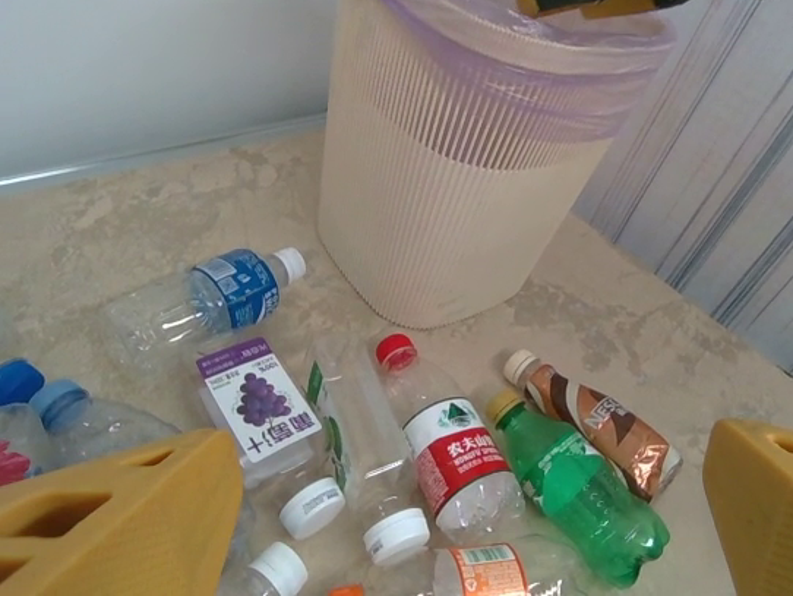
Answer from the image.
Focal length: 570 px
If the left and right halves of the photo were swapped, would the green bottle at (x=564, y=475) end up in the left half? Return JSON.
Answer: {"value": "yes"}
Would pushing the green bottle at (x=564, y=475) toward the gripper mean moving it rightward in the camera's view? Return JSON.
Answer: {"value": "no"}
